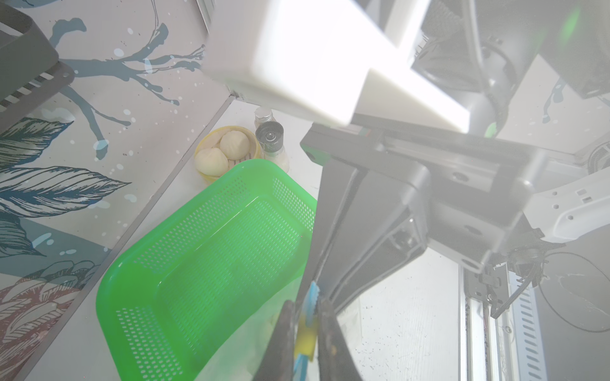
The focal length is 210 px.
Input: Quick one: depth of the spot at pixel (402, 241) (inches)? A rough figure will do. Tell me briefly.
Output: 4 inches or so.
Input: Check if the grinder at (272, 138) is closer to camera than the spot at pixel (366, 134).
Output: no
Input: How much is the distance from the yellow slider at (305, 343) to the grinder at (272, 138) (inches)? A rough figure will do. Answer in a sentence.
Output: It's about 17 inches.
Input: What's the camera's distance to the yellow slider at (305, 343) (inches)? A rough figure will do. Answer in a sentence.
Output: It's 3 inches away.
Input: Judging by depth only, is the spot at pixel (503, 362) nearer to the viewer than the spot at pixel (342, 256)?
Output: no
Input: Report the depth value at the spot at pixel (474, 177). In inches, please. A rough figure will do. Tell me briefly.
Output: Somewhere near 3 inches.
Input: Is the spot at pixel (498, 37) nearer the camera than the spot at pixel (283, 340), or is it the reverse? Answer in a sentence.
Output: The closer one is the spot at pixel (283, 340).
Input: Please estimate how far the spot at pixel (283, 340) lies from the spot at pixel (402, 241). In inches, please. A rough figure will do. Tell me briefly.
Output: Roughly 3 inches.
